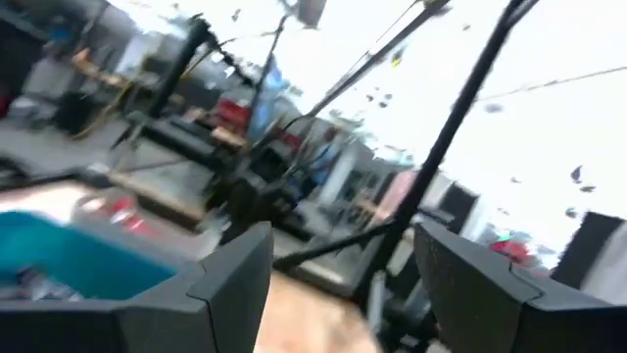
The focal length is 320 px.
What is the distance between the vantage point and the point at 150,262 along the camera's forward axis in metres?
0.399

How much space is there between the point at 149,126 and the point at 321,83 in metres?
3.087

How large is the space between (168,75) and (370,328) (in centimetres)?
102.1

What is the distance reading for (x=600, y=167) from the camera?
3.431 m

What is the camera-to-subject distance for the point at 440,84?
4.028 metres

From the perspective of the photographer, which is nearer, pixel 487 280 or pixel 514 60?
pixel 487 280

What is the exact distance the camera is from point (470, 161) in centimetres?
408.5

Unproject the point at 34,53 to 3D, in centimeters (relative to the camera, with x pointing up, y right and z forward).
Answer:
(130.3, -290.9, 324.9)

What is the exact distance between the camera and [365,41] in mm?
3430

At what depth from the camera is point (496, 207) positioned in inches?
153.06

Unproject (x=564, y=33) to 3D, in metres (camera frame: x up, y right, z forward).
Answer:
(1.333, 2.275, 2.874)

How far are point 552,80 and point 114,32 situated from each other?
5062mm

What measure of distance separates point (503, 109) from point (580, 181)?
3.797 ft

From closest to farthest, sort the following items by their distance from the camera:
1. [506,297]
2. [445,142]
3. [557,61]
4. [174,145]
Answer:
[506,297]
[445,142]
[174,145]
[557,61]

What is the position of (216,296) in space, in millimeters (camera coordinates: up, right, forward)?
(-22, -19, 61)

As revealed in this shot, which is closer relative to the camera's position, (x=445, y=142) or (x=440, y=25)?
(x=445, y=142)

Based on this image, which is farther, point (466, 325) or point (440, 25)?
point (440, 25)

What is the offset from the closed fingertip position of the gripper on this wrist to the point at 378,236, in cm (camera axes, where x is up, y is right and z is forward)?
(-13.0, 15.2, 71.8)

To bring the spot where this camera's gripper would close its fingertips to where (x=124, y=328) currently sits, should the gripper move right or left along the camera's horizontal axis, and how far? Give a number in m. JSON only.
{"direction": "left", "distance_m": 0.032}

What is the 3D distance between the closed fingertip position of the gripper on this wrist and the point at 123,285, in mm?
395

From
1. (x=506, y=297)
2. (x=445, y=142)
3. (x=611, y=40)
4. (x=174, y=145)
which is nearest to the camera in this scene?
(x=506, y=297)

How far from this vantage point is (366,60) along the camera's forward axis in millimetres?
3541

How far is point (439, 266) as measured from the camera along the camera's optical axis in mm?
88

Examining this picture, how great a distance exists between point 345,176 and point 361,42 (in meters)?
1.688

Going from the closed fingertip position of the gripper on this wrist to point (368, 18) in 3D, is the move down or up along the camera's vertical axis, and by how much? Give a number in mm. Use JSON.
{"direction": "up", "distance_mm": 1668}

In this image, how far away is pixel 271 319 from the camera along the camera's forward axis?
21.47 inches

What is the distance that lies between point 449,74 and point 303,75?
69.28 inches
